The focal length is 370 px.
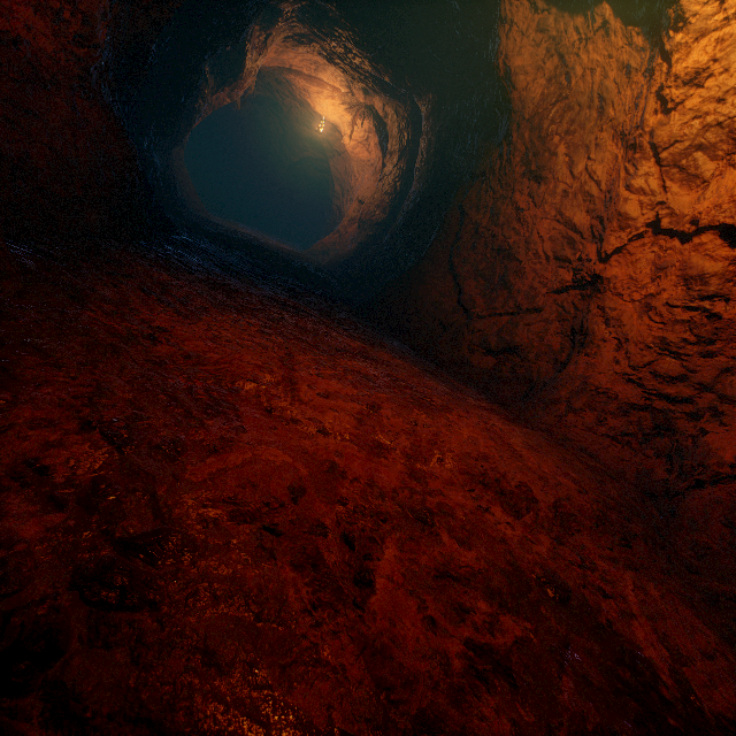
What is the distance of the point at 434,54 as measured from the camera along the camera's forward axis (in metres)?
7.03

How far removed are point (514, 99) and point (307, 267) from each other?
475cm

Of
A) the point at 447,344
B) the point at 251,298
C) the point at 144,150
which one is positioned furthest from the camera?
the point at 144,150

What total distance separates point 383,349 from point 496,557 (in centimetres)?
311

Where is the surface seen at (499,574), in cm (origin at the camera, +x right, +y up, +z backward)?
(57, -90, -160)

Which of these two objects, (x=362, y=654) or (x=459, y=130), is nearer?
(x=362, y=654)

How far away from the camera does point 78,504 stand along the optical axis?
1085 millimetres

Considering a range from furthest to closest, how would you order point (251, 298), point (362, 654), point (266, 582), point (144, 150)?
point (144, 150)
point (251, 298)
point (266, 582)
point (362, 654)

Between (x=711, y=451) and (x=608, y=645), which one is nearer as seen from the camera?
(x=608, y=645)

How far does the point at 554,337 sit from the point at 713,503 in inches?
95.0

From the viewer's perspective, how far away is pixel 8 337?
5.25 feet

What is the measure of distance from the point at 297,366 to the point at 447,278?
12.8ft

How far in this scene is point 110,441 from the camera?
1.35 meters

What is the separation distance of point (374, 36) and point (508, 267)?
5.51 m

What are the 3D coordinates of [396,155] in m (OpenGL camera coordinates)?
(0.76, 5.71, -9.90)

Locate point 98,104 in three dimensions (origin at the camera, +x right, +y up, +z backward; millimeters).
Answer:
(-2542, 2488, -3469)

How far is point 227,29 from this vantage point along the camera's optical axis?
19.0ft

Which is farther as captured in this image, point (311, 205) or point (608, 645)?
point (311, 205)

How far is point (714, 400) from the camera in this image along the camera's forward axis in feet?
10.2

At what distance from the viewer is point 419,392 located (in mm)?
3188

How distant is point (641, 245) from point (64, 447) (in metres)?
4.63

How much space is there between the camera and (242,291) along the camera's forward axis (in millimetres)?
4148

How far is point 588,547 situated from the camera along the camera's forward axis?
207 centimetres
